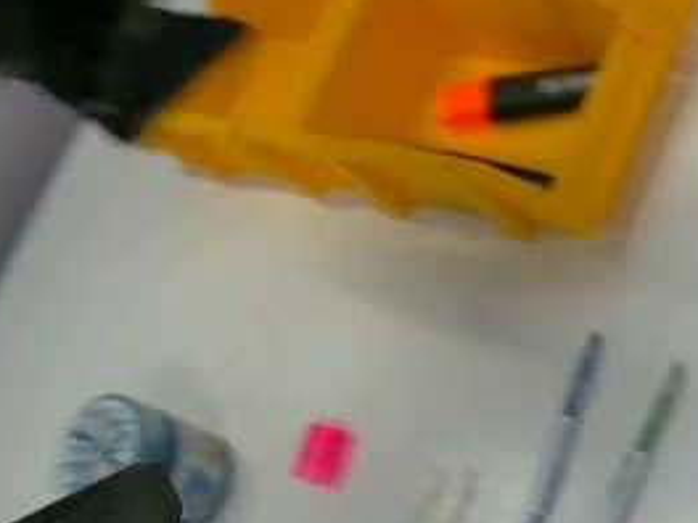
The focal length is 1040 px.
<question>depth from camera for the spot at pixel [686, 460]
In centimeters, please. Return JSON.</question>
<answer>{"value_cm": 43.8}</answer>
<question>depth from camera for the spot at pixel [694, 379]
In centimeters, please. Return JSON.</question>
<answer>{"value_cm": 45.2}</answer>
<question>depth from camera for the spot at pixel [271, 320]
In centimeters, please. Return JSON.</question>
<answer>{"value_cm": 63.8}</answer>
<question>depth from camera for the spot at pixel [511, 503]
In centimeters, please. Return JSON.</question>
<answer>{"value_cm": 48.2}</answer>
